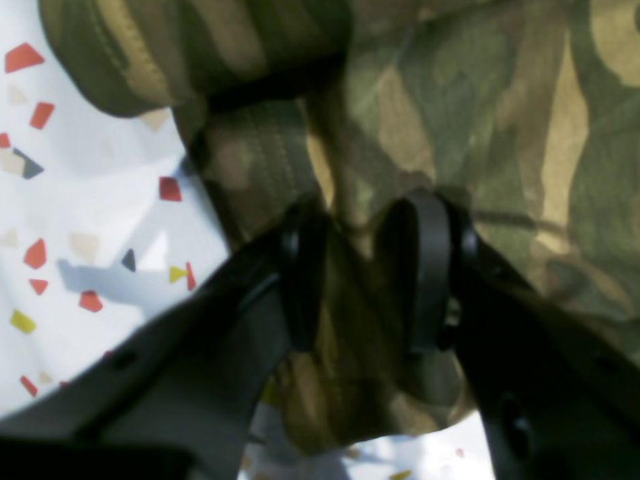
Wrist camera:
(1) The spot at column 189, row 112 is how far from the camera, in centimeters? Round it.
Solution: About 11 cm
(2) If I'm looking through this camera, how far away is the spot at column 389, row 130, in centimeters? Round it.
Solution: About 11 cm
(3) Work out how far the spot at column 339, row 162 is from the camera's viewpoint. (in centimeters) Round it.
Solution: About 11 cm
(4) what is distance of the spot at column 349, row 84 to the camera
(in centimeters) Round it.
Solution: About 10 cm
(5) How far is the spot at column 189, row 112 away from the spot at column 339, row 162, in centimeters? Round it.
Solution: About 5 cm
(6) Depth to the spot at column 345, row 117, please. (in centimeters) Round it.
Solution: About 11 cm
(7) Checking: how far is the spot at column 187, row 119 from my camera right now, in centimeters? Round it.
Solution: About 12 cm
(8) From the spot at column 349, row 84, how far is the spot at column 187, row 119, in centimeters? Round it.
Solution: About 5 cm
